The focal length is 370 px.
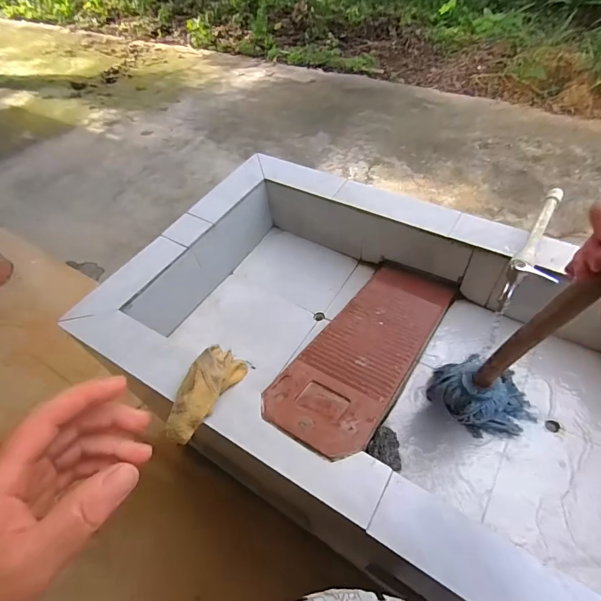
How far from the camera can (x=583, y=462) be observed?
2.185ft

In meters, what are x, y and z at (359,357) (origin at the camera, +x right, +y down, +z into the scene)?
(0.115, 0.111, 0.719)

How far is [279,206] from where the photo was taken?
1.068 m

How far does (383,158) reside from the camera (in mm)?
2451

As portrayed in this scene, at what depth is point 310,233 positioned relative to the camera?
1.069 meters

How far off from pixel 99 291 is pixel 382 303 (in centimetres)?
62.2

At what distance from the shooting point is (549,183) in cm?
208.5

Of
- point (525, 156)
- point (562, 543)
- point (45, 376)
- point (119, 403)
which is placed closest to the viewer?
point (119, 403)

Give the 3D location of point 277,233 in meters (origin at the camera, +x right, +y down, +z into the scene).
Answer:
(-0.068, -0.200, 1.102)

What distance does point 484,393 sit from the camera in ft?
1.870

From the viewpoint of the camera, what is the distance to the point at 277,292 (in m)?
0.992

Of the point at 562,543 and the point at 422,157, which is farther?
the point at 422,157

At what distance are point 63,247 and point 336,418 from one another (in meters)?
2.030

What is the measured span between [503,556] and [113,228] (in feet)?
7.258

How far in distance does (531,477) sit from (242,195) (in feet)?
2.865

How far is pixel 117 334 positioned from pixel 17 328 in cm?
127.5

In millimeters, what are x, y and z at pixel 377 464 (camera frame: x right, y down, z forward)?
(113, 241, 545)

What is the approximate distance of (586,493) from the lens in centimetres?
63.8

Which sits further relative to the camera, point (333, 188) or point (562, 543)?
point (333, 188)

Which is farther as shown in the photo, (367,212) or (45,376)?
(45,376)

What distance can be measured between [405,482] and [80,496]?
454mm

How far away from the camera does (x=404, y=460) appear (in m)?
0.711

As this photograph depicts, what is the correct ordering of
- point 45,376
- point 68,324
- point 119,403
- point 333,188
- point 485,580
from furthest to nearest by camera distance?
1. point 45,376
2. point 333,188
3. point 68,324
4. point 485,580
5. point 119,403
